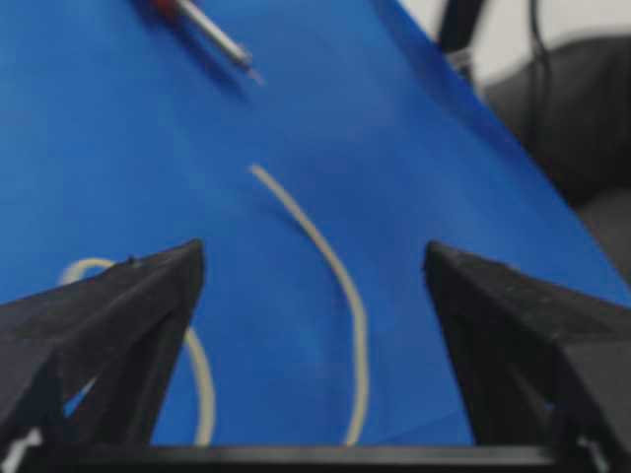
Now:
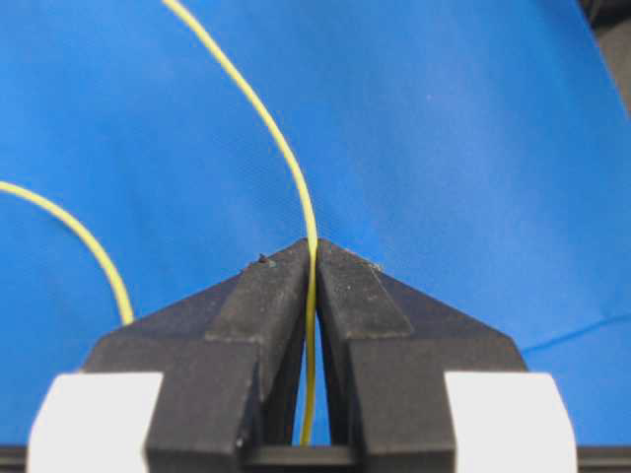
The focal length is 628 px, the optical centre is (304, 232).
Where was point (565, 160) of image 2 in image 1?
[518, 236]
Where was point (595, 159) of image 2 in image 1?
[541, 234]
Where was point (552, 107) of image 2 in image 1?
[501, 203]
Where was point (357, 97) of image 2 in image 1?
[354, 205]
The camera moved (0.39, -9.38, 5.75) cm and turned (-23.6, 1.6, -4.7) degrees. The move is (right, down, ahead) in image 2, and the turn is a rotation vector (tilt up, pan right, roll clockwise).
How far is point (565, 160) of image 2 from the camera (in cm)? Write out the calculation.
Match in image 1: (518, 236)
Lens distortion: small
Without the rotation = (518, 236) rotated by (23.6, -1.6, 4.7) degrees = (525, -17)
Shift in y = -17 - 160 = -177 px
Pixels from centre = -17 - 232 = -249 px
Depth = (focal length × move down - pixels from centre × move ahead) / shift = (628 × (-9.38) - (-249) × 5.75) / (-177) = (-5890.64 - (-1431.75)) / (-177) = -4458.89 / (-177) = 25.2 cm
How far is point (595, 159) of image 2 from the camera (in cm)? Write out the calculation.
Match in image 1: (541, 234)
Lens distortion: small
Without the rotation = (541, 234) rotated by (23.6, -1.6, 4.7) degrees = (550, -17)
Shift in y = -17 - 159 = -176 px
Pixels from centre = -17 - 232 = -249 px
Depth = (focal length × move down - pixels from centre × move ahead) / shift = (628 × (-9.38) - (-249) × 5.75) / (-176) = (-5890.64 - (-1431.75)) / (-176) = -4458.89 / (-176) = 25.3 cm
